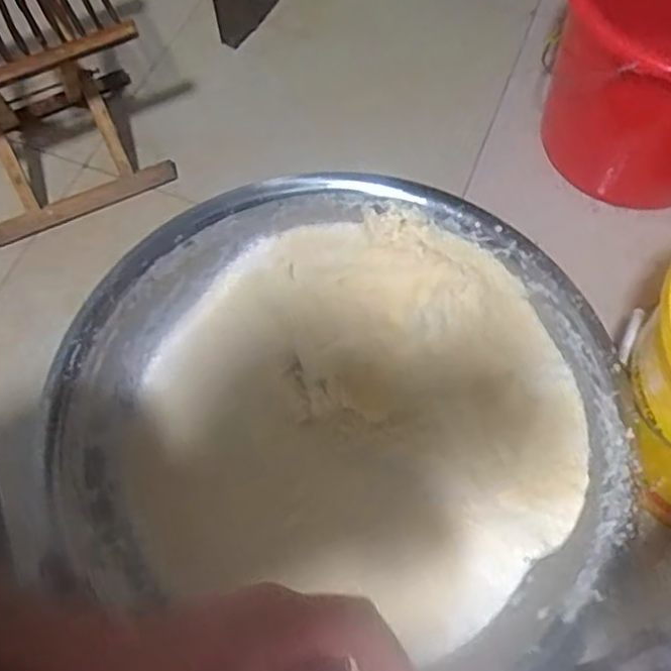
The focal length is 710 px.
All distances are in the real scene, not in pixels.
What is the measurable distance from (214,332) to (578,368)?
45.3 cm

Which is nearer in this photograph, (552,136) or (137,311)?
(137,311)

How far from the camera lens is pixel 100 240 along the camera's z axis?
108.8 centimetres

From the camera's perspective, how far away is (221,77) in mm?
1209

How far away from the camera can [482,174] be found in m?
1.133

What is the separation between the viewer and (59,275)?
3.473ft

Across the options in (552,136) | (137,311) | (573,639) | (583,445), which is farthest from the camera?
(552,136)

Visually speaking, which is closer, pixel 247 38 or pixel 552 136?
pixel 552 136

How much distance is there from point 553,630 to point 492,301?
36.4 centimetres

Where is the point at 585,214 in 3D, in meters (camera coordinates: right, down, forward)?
(0.388, -0.189, 1.114)

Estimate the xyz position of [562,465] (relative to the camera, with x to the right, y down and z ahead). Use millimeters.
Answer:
(249, 142, 808)

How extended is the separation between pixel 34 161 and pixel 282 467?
2.100ft

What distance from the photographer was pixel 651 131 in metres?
0.955

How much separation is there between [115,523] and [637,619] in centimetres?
62.7

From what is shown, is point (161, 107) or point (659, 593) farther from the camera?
point (161, 107)

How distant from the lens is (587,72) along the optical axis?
0.879 meters

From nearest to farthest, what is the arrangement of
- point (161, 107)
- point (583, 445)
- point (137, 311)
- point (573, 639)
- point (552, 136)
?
point (573, 639) < point (583, 445) < point (137, 311) < point (552, 136) < point (161, 107)

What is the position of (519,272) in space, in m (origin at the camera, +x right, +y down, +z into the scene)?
(0.226, -0.078, 0.885)

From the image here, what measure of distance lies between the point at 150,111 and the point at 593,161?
715mm

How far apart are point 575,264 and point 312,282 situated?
464 mm

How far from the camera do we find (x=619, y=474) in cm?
77.2

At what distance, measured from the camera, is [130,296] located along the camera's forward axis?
34.09 inches

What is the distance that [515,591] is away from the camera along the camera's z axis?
83.3cm
